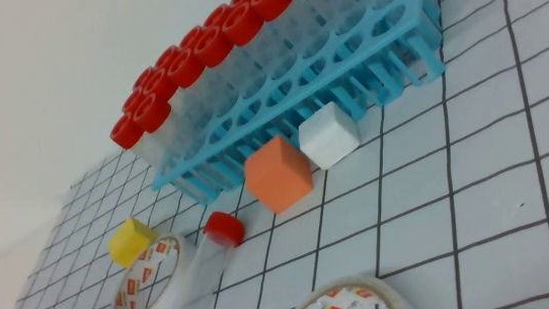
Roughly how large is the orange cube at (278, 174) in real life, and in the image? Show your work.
Actual size ≈ 4.6 cm
Endpoints: (256, 152), (301, 197)
Size in pixels = √((301 − 256)² + (197 − 152)²) = 64 px
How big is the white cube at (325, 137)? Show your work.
Actual size ≈ 4.0 cm
Endpoints: (306, 153), (351, 118)
Size in pixels = √((351 − 306)² + (153 − 118)²) = 57 px
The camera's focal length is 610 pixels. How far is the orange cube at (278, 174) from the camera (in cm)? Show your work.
Depth = focal length × actual size / size in pixels = 610 × 4.6 / 64 = 43.8 cm
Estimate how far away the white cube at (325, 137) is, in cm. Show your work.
Depth = focal length × actual size / size in pixels = 610 × 4.0 / 57 = 42.8 cm
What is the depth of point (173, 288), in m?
0.47
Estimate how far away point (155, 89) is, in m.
0.49
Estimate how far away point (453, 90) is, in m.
0.39
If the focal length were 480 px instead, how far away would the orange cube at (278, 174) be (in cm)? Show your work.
Depth = focal length × actual size / size in pixels = 480 × 4.6 / 64 = 34.5 cm
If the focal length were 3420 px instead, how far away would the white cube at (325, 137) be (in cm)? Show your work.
Depth = focal length × actual size / size in pixels = 3420 × 4.0 / 57 = 240.0 cm
